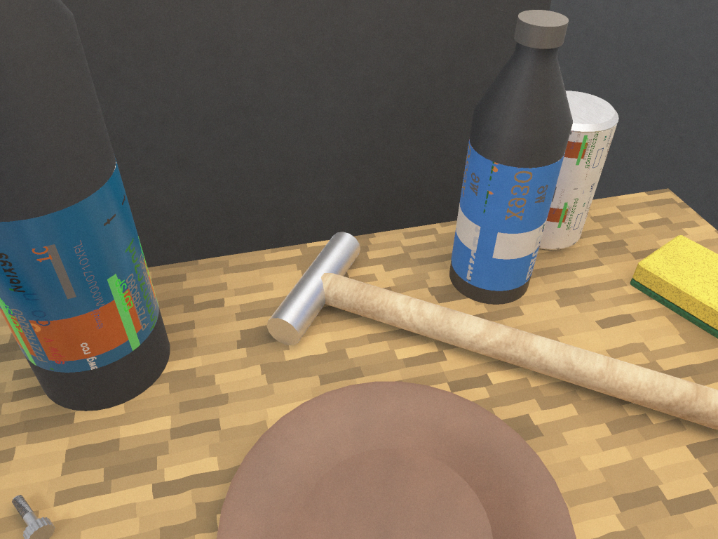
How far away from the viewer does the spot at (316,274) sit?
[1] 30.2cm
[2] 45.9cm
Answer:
2
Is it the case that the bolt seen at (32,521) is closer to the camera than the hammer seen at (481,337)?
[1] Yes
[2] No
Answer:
1
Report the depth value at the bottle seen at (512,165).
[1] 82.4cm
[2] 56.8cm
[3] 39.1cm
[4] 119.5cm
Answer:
3
